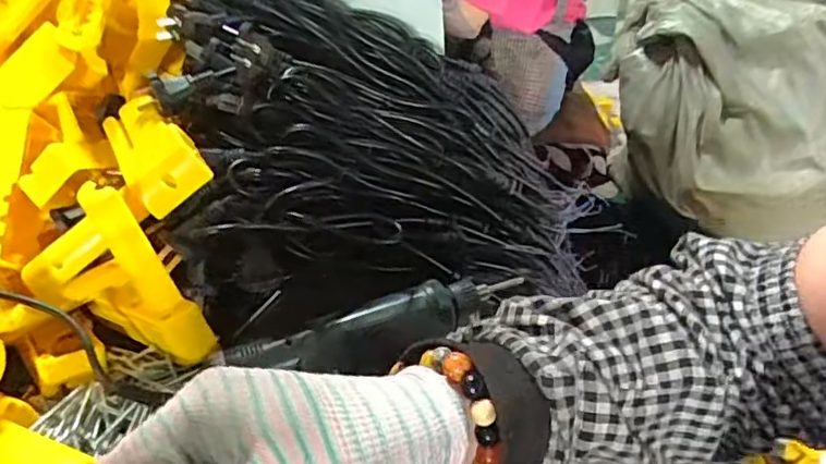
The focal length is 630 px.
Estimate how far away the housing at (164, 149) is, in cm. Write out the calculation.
Edges: (110, 116), (181, 203)
Physical size ≈ 8.0 cm
Apparent size = √((181 - 110)² + (203 - 116)²) = 112 px
Depth = focal length · physical size / apparent size = 630 · 8.0 / 112 = 45.0 cm
